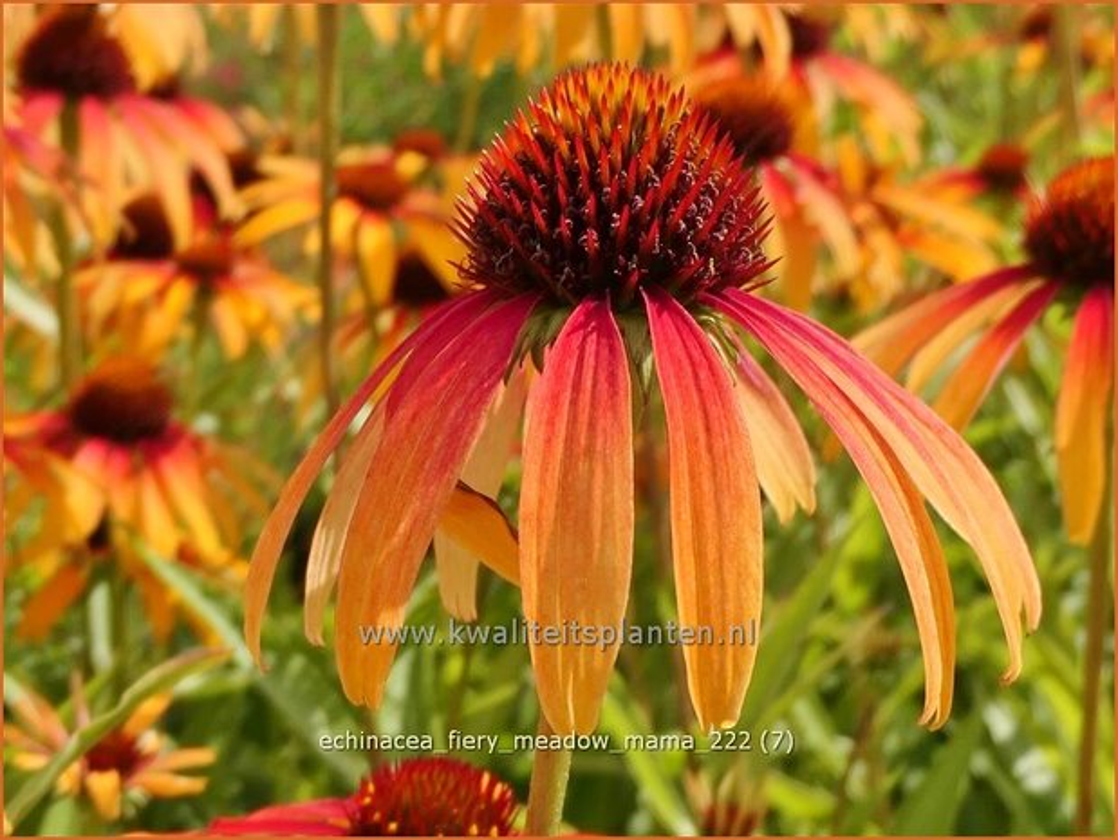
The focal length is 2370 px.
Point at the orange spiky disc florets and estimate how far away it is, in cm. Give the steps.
Pixel: (611, 196)
Edge pixels: (459, 203), (755, 192)
Apparent span = sqrt((755 - 459)**2 + (203 - 192)**2) = 296 px
Real span ~ 3.4 cm
Depth = focal length * real span / apparent span = 2370 * 3.4 / 296 = 27.2 cm
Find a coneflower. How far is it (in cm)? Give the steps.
Pixel: (604, 336)
Edge pixels: (398, 353), (1005, 504)
Apparent span = sqrt((1005 - 398)**2 + (504 - 353)**2) = 625 px
Real span ~ 6.7 cm
Depth = focal length * real span / apparent span = 2370 * 6.7 / 625 = 25.4 cm
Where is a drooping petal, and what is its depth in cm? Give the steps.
Pixel: (710, 508)
Edge pixels: (667, 295), (732, 721)
Apparent span = sqrt((732 - 667)**2 + (721 - 295)**2) = 431 px
Real span ~ 4.4 cm
Depth = focal length * real span / apparent span = 2370 * 4.4 / 431 = 24.2 cm
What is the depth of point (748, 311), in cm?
26.3
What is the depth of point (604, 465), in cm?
23.9
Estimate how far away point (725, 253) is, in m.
0.267
